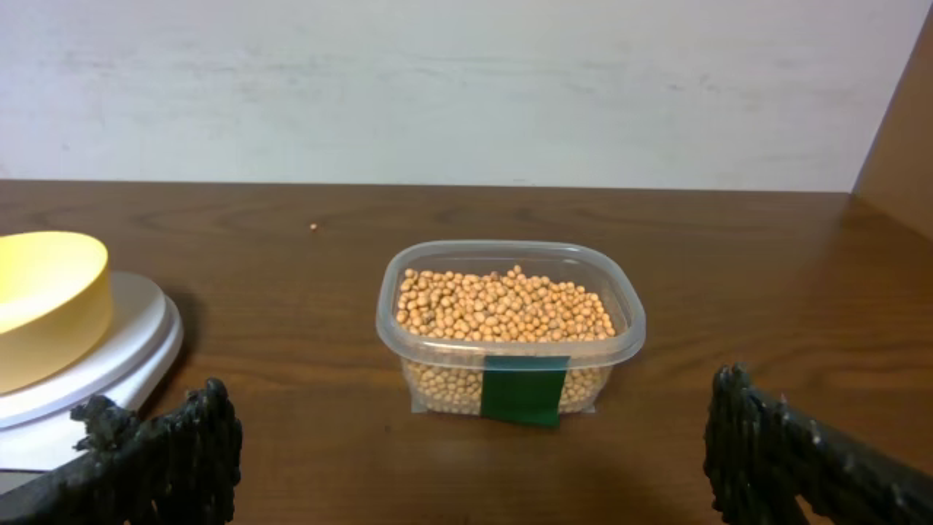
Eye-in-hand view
Were the photo reflected across its vertical midline, where would the white scale at pixel (x=121, y=369) end up, right or left?
(A) right
(B) left
(A)

To blur out the pale yellow bowl at pixel (x=69, y=255) for privacy, which half of the image can stay sharp, right or left?
(A) right
(B) left
(A)

